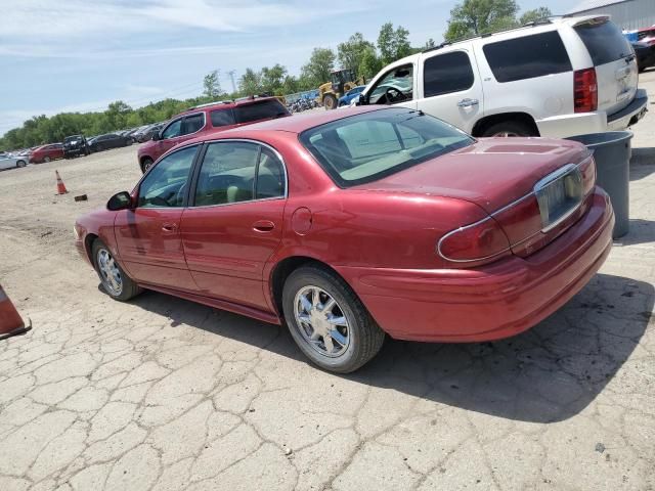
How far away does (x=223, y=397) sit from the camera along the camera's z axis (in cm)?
330

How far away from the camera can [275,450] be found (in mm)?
2719

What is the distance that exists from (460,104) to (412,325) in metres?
4.73

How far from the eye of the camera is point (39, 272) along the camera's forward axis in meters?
7.02

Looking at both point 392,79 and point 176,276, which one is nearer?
point 176,276

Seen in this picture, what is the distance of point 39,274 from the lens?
6.92m

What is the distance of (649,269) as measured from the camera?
3.88m

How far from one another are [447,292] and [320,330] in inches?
39.8

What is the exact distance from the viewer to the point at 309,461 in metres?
2.58

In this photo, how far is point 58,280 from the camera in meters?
6.53

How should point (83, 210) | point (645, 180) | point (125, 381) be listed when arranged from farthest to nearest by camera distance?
point (83, 210), point (645, 180), point (125, 381)

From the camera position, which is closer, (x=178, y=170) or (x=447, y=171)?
(x=447, y=171)

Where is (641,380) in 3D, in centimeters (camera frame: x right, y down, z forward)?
(164, 70, 268)

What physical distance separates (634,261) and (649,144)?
4.75 m

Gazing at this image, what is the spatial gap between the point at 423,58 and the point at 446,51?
0.39 m

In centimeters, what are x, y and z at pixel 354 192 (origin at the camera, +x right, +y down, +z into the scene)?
(15, -29, 284)

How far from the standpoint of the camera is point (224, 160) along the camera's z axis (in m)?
3.77

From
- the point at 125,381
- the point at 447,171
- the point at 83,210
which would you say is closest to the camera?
the point at 447,171

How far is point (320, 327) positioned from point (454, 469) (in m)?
1.19

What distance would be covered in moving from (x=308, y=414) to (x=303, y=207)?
47.6 inches

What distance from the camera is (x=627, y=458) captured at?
2203 mm

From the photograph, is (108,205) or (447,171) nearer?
(447,171)

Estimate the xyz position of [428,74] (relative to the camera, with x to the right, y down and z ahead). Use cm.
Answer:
(140, -238, 710)
